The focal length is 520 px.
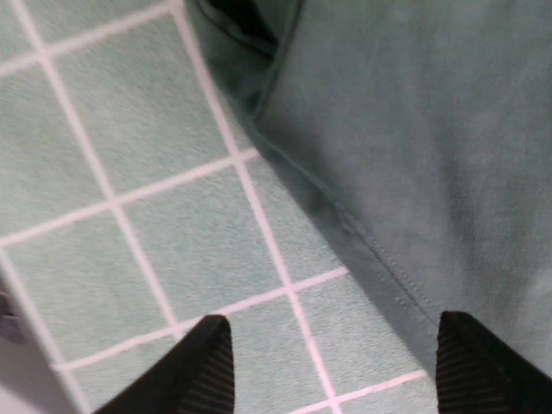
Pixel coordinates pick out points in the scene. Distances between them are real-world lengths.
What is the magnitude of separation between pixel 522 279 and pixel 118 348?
0.446 ft

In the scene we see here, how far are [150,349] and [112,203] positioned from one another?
0.172 feet

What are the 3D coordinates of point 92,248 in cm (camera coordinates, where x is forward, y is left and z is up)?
(17.0, 5.7, -1.3)

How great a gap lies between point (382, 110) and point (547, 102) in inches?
1.98

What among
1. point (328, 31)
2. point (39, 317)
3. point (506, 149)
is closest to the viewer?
point (328, 31)

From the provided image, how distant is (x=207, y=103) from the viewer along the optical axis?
0.509 ft

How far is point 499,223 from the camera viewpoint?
15.9 cm

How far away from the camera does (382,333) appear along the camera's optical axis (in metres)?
0.176

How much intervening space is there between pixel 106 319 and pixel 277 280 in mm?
58

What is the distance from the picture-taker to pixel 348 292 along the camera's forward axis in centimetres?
17.2

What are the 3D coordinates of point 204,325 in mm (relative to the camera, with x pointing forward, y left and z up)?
(109, 15, -25)

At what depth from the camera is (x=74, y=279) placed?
0.569 ft

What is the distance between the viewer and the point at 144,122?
0.158 metres

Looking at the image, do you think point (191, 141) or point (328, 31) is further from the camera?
point (191, 141)

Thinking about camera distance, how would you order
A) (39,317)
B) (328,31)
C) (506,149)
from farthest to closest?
(39,317), (506,149), (328,31)

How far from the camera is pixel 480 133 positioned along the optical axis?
0.499 ft

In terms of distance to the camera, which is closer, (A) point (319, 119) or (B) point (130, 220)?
(A) point (319, 119)

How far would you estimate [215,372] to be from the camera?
101 millimetres

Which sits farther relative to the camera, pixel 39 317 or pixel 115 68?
pixel 39 317

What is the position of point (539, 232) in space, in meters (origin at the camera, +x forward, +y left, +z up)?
(0.159, -0.083, -0.008)

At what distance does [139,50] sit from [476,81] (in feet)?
0.318

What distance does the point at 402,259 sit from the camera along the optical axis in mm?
162

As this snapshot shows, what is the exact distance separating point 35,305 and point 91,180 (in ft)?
0.156
